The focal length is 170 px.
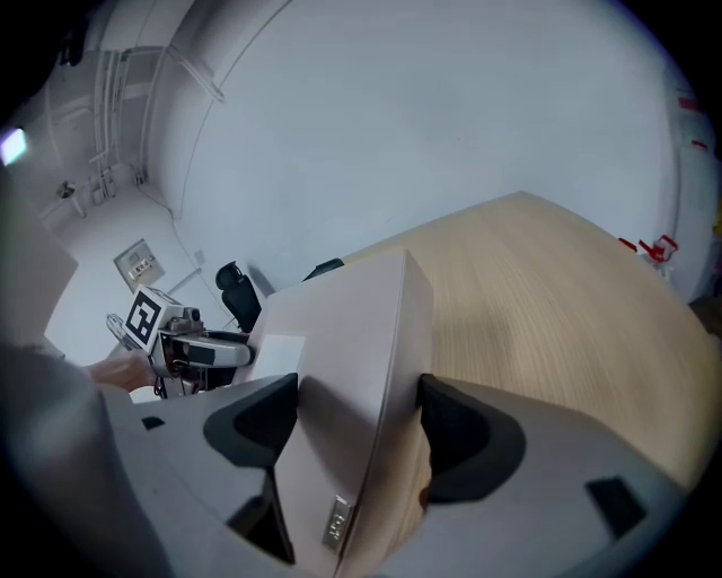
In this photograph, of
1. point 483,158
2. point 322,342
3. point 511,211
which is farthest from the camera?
point 483,158

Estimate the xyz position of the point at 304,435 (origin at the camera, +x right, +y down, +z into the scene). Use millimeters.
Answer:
(-31, 79, 75)

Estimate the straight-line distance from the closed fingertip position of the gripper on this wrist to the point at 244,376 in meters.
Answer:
0.125

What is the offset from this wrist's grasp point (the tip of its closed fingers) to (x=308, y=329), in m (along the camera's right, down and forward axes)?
(-0.028, -0.028, 0.003)

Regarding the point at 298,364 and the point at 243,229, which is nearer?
the point at 298,364

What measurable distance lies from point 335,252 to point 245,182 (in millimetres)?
738

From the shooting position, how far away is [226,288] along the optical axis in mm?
1055

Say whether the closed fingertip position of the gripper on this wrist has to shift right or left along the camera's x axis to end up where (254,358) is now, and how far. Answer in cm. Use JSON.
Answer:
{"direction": "left", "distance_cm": 10.3}

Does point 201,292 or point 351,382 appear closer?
point 351,382

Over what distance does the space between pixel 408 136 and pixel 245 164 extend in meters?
0.912

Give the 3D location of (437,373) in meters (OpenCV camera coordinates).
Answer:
(0.092, 0.098, 0.185)

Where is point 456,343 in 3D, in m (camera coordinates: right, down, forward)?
(0.125, 0.068, 0.202)

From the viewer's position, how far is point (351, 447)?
0.058 meters

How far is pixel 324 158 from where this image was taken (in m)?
0.647

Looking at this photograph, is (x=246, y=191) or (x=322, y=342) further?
(x=246, y=191)

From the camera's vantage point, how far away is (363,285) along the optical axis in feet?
0.333

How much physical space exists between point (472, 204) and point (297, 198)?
0.836m

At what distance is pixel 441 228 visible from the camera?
53.2 cm

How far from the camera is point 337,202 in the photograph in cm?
77.0

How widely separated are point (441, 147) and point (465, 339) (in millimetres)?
684

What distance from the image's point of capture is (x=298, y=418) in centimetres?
8.2

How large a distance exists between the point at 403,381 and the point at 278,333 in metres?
0.105

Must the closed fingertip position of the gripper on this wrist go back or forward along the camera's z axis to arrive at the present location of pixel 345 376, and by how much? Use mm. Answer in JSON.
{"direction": "back", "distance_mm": 28}

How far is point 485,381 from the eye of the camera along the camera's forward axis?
5.76 inches

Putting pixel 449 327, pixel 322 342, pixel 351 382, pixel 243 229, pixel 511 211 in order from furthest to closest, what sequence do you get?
1. pixel 243 229
2. pixel 511 211
3. pixel 449 327
4. pixel 322 342
5. pixel 351 382

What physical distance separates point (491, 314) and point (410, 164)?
0.645m

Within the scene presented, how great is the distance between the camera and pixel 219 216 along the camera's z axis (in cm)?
107.8
